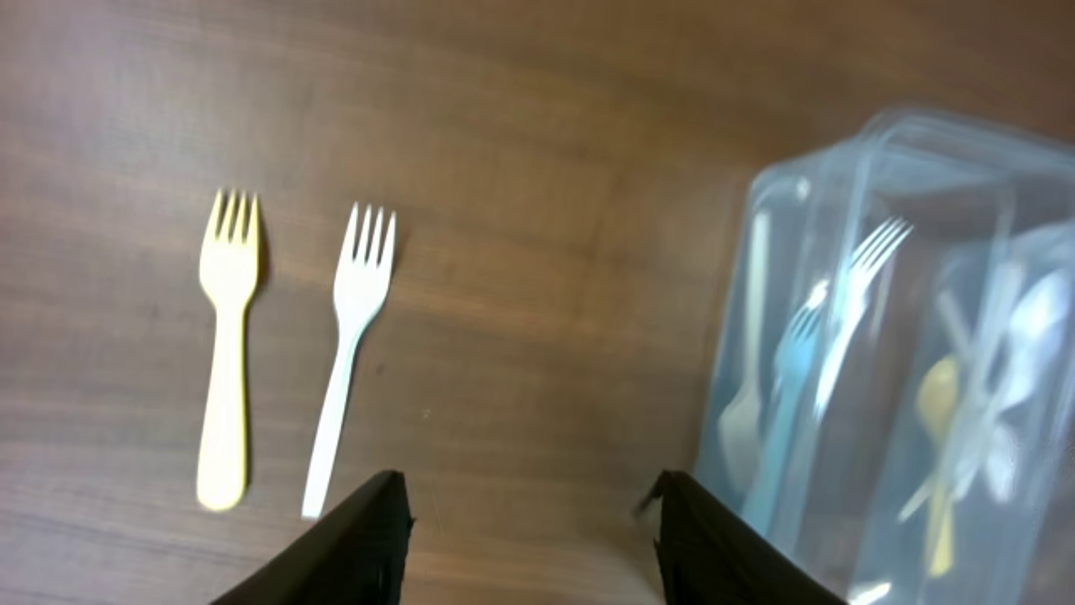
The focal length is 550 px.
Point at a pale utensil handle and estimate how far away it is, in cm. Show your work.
Location: (222, 456)
Edge pixels: (221, 311), (221, 510)
Size in the image = 510 - 311 = 199 px
Actual size ~ 10.3 cm
Distance = focal length * actual size / size in the image = 550 * 10.3 / 199 = 28.5 cm
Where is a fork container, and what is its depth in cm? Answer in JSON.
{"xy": [943, 170], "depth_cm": 27.1}
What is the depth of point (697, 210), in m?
0.324
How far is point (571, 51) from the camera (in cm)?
29.9
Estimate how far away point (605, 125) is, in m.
0.307
